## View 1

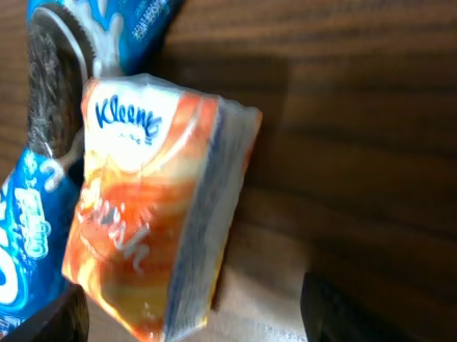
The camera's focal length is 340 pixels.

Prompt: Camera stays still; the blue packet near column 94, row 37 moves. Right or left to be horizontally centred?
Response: Right.

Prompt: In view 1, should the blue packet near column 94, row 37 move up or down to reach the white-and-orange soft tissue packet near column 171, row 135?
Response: Down.

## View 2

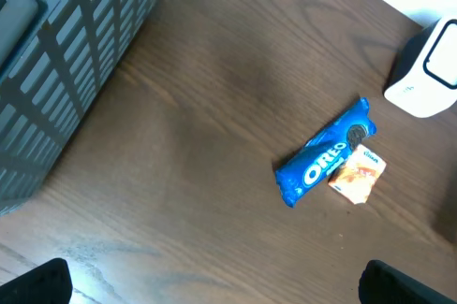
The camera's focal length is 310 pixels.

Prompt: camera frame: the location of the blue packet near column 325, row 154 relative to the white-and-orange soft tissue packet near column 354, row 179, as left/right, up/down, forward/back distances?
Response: Left by 0.046 m, then up by 0.035 m, then back by 0.013 m.

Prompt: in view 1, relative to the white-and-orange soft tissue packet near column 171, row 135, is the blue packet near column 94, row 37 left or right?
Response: Left.

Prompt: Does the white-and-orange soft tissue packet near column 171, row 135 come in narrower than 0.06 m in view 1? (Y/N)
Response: Y.

